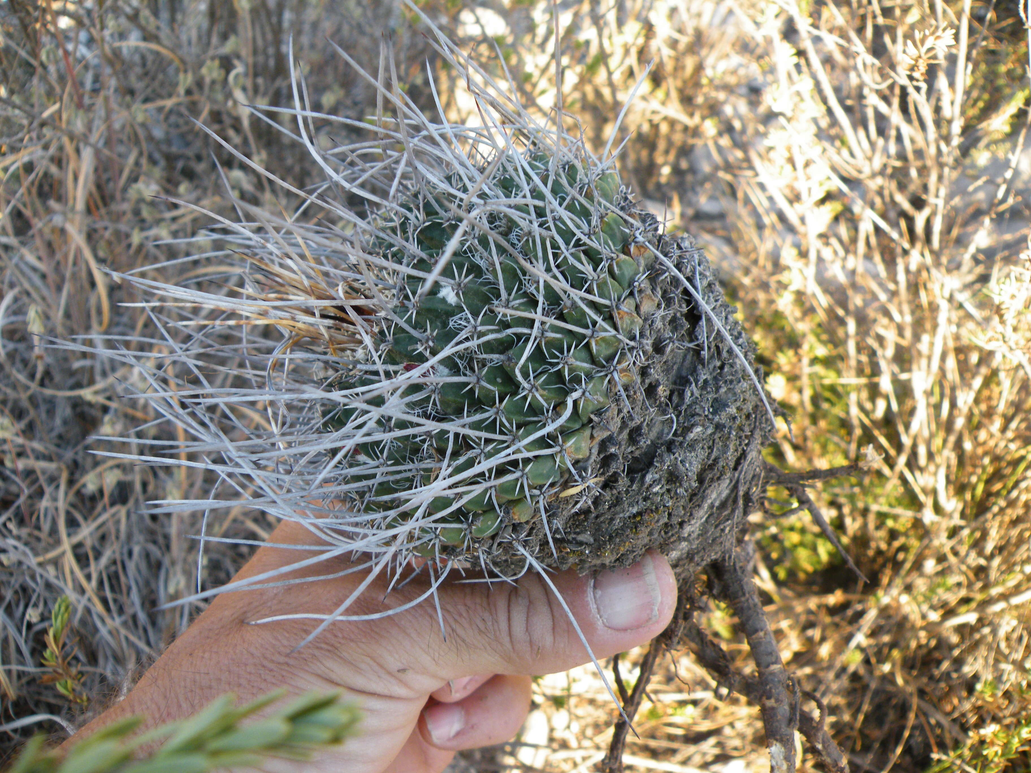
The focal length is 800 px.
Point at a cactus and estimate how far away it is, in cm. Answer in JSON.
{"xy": [471, 357], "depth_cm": 17.3}
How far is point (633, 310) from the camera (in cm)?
18.0
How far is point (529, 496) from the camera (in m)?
0.177
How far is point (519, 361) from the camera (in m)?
0.169
